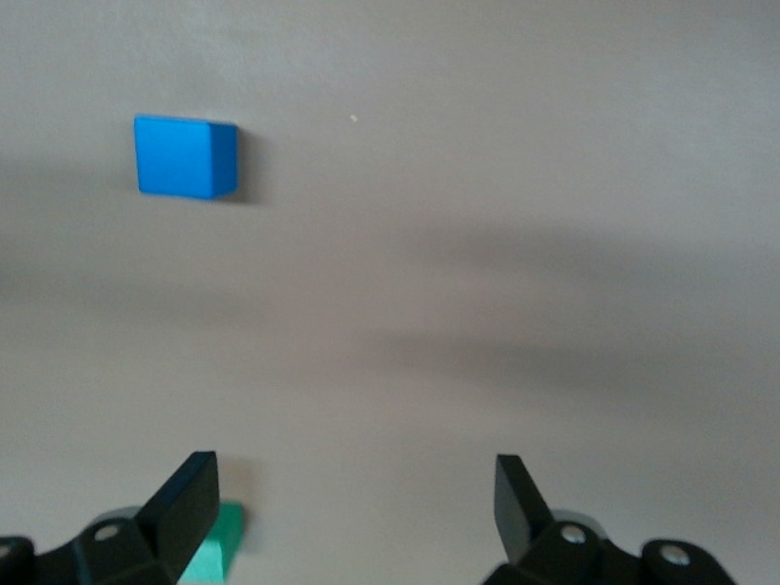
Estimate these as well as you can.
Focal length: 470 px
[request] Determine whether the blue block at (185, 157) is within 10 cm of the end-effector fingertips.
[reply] no
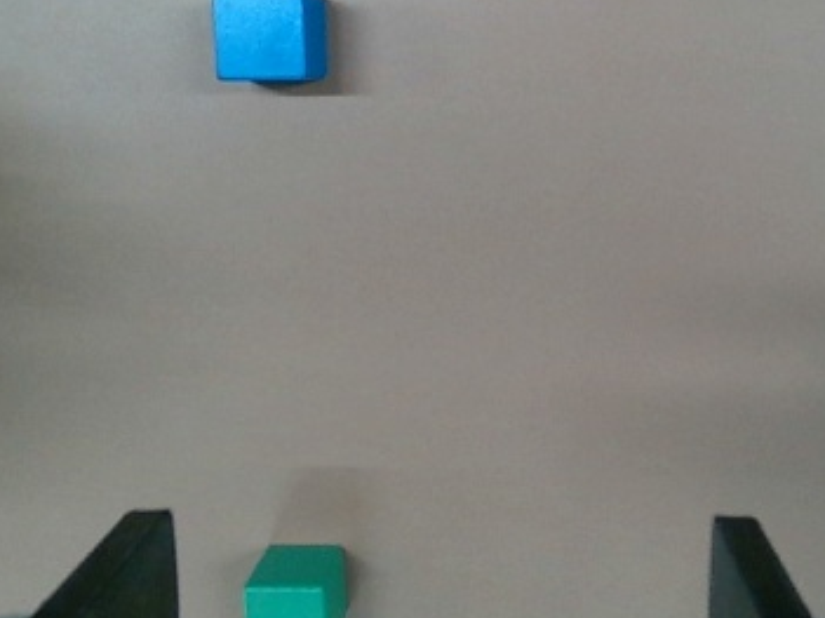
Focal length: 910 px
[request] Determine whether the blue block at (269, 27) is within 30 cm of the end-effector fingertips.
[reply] no
